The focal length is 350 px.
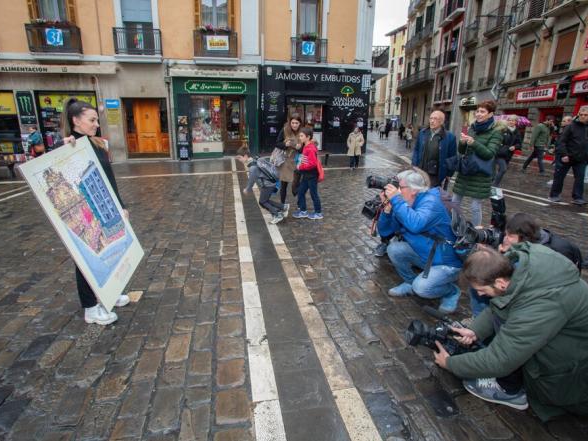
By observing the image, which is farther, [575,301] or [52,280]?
[52,280]

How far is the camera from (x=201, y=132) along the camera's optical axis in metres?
17.0

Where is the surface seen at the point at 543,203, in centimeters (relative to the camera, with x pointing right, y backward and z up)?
(534, -773, 36)

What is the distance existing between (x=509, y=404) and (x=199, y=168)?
1261 centimetres

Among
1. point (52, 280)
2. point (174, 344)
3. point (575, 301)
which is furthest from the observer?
point (52, 280)

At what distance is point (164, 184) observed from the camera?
32.5ft

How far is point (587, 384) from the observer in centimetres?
187

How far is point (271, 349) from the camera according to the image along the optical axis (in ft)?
8.89

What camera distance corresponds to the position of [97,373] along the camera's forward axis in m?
2.43

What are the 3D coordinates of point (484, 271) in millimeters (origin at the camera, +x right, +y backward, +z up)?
(1019, -1924, -273)

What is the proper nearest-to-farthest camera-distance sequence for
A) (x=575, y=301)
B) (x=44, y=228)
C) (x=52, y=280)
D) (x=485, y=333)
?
1. (x=575, y=301)
2. (x=485, y=333)
3. (x=52, y=280)
4. (x=44, y=228)

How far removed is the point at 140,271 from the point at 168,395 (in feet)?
7.08

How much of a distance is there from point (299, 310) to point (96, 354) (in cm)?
168

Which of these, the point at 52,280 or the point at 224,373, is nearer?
the point at 224,373

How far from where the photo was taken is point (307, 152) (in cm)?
590

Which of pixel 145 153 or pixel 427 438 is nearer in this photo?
pixel 427 438

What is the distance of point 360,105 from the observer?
18.3 m

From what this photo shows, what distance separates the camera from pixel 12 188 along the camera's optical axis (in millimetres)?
9602

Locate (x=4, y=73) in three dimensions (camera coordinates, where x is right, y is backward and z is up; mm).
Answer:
(-12118, -14483, 6148)

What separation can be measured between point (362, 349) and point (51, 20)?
1826 centimetres

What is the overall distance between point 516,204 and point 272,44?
1362 centimetres

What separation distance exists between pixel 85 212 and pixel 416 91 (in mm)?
42074

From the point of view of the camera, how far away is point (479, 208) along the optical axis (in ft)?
16.7
